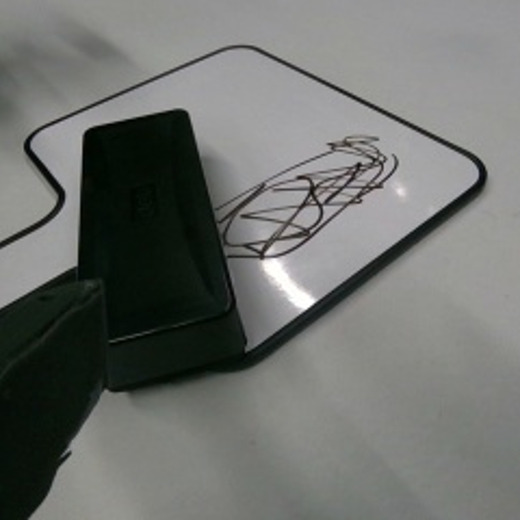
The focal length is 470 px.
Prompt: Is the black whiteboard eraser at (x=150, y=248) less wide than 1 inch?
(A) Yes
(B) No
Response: (B) No

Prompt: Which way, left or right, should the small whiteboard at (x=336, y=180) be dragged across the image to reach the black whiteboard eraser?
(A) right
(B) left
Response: (B) left

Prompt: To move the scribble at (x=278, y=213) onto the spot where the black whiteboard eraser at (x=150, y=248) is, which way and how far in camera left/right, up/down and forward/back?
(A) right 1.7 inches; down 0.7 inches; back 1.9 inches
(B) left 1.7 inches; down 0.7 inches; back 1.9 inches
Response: (B) left 1.7 inches; down 0.7 inches; back 1.9 inches

